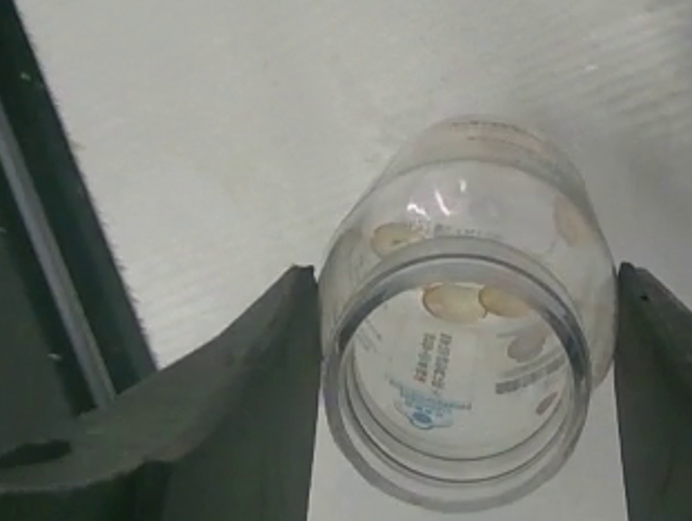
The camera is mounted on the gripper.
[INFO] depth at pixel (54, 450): 80 mm.
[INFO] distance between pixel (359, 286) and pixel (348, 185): 144 mm.
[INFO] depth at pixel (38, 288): 326 mm.
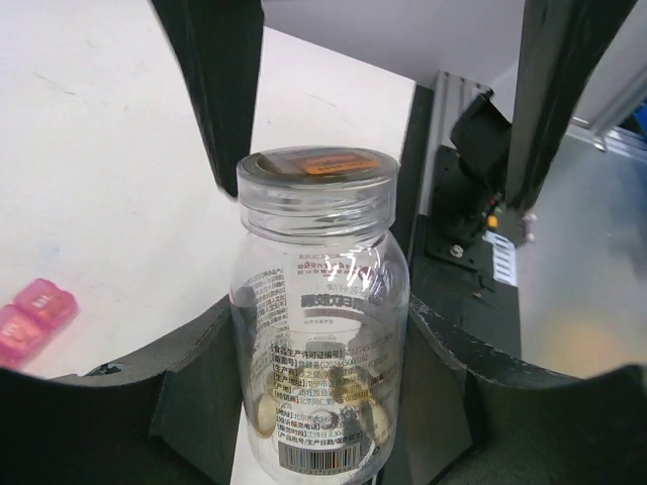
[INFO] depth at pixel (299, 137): 517 mm.
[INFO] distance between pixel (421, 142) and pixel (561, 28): 496 mm.
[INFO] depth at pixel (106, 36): 537 mm.
